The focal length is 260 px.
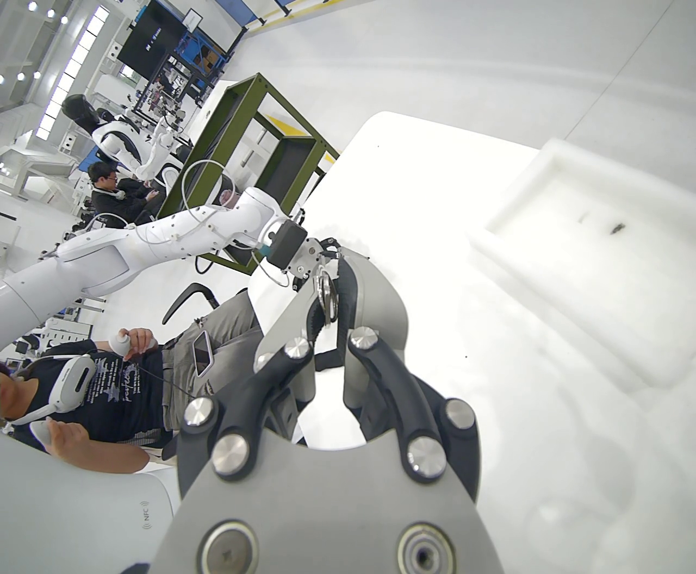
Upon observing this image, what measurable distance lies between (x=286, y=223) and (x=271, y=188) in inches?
39.38

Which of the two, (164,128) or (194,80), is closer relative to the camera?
(164,128)

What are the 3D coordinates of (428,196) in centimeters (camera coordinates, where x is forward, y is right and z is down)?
(46.1, 16.8, -14.8)

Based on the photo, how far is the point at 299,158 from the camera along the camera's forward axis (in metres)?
1.183

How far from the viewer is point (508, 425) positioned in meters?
0.289

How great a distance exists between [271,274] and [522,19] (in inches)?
70.47

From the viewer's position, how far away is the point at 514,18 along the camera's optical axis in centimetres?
117.8

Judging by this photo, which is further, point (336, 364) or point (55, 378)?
point (55, 378)

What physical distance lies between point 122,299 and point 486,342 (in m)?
5.388

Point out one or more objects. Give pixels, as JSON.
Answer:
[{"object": "metal ring", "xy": [325, 295]}]

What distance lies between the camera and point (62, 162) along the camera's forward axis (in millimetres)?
4378

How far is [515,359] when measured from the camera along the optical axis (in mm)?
306

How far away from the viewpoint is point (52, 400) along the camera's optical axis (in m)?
0.613

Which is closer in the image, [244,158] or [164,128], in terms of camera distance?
[164,128]

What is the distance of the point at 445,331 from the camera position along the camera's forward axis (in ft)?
1.223

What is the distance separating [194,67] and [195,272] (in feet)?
12.881

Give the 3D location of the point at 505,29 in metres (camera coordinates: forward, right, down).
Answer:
(1.197, 0.889, -1.291)

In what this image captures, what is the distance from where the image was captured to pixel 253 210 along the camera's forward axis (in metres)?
0.475
